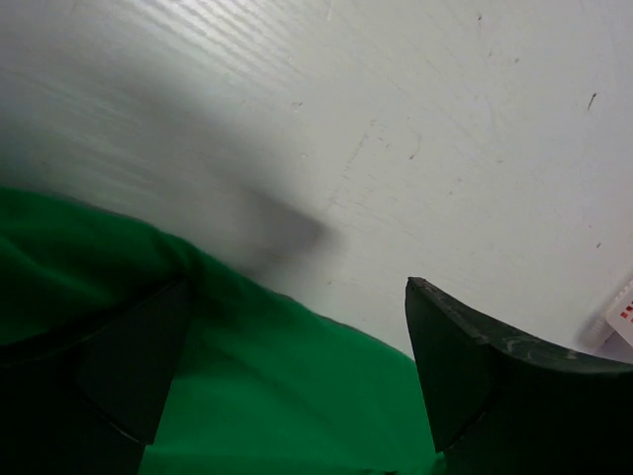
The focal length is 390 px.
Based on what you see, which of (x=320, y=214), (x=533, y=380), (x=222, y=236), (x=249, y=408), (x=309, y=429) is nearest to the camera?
(x=533, y=380)

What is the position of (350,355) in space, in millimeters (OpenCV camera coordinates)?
(25, 70, 237)

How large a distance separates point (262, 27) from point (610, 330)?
73.9 centimetres

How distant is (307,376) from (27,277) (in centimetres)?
14.8

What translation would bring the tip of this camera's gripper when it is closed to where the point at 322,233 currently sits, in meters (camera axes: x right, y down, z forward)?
(0.012, -0.020, 0.027)

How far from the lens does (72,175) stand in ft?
0.369

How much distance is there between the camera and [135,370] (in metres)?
0.106

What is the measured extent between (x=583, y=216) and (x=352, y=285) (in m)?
0.237

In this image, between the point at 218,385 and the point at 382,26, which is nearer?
the point at 382,26

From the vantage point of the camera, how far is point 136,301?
11.3cm

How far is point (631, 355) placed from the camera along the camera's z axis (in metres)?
0.670

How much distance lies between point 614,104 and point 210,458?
323mm

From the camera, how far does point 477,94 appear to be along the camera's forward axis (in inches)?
7.09

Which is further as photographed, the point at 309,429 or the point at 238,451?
the point at 309,429

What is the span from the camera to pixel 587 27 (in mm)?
194

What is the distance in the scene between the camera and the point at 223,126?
0.128 meters

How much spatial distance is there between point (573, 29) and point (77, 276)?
24.5 centimetres

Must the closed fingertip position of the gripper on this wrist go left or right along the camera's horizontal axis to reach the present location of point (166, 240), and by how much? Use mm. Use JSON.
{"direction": "left", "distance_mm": 45}

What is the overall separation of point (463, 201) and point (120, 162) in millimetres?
178

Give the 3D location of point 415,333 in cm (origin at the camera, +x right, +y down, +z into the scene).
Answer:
(3.7, 3.2, 13.4)

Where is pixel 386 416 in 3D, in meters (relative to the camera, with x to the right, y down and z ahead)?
(0.058, 0.132, 0.292)

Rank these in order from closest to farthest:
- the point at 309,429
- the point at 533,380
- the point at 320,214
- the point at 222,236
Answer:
the point at 533,380 → the point at 222,236 → the point at 320,214 → the point at 309,429

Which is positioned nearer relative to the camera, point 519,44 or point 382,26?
point 382,26

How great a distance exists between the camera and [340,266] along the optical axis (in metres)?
0.196

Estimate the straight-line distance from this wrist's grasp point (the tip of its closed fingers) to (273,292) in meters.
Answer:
0.034

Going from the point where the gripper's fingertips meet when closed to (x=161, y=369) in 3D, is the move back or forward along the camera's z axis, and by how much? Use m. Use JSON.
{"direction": "back", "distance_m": 0.025}

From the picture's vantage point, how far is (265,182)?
0.147 m
